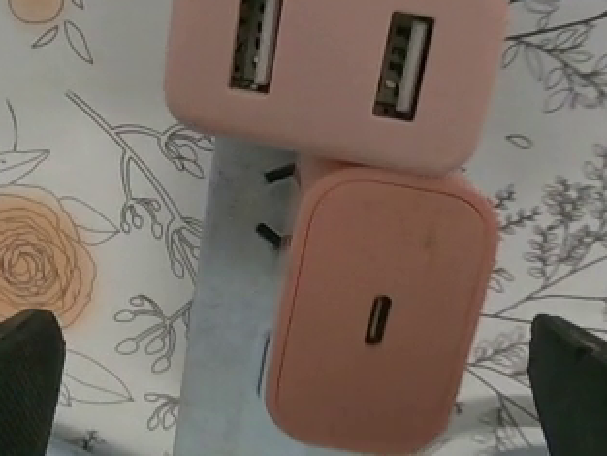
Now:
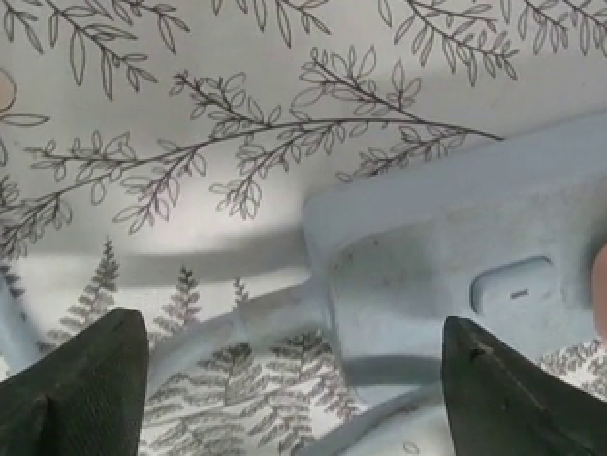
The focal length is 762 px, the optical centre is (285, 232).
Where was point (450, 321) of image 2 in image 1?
on the gripper
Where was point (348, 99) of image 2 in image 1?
out of view
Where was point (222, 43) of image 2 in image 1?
out of view
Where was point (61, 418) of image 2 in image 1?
on the gripper
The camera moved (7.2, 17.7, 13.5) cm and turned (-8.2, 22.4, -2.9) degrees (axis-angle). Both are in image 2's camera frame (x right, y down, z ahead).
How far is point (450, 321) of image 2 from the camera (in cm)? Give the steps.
Match in image 1: it moves with the camera, so can't triangulate
Estimated depth: about 14.3 cm
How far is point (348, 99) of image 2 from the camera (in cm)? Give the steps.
Match in image 1: out of view, so can't triangulate
Estimated depth: about 16.1 cm
